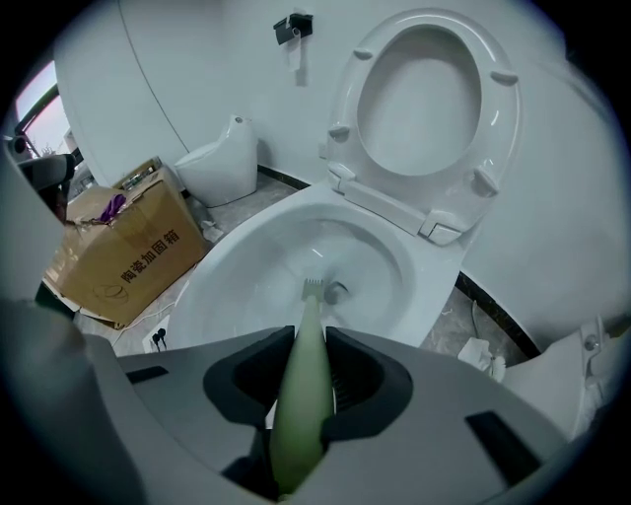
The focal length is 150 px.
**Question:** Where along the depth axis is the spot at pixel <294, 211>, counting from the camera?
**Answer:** 31.2 centimetres.

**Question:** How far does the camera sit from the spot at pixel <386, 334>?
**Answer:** 15.9 centimetres.

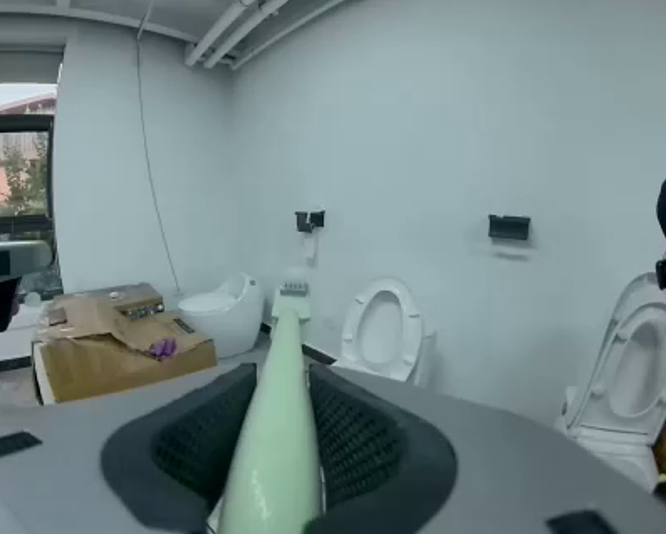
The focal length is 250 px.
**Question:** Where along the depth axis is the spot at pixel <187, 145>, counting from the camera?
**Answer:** 185.5 centimetres.

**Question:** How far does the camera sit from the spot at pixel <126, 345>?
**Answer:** 82.8 centimetres.

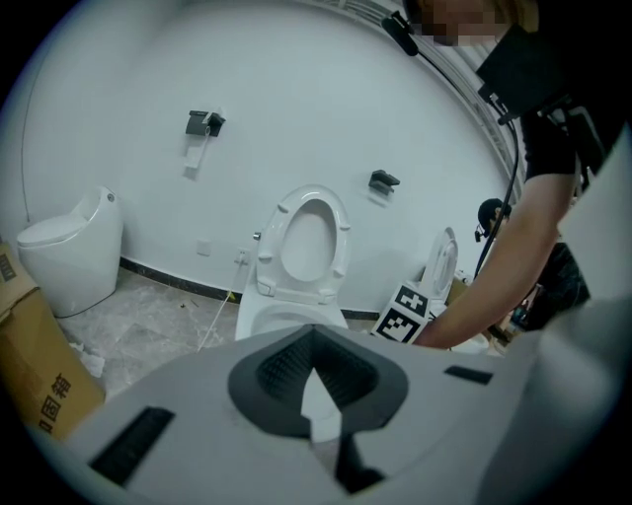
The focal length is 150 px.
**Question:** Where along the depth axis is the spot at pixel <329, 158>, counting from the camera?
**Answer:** 80.2 centimetres.

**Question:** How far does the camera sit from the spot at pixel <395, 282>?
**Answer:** 120.1 centimetres.

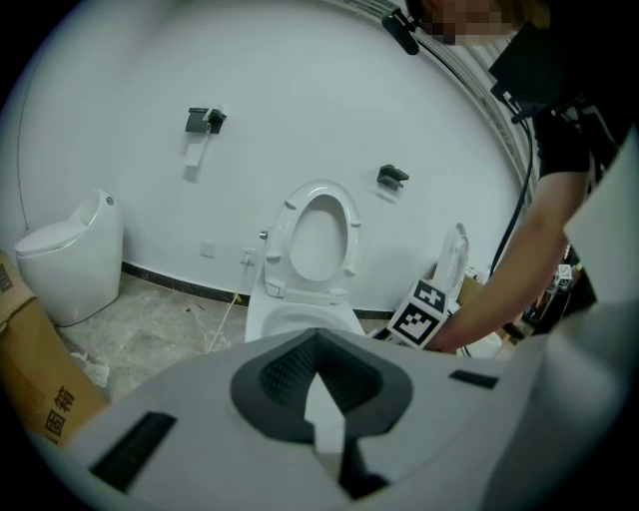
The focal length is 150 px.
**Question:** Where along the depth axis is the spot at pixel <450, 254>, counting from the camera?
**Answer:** 77.0 centimetres.

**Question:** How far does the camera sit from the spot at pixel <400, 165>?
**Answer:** 86.4 centimetres.

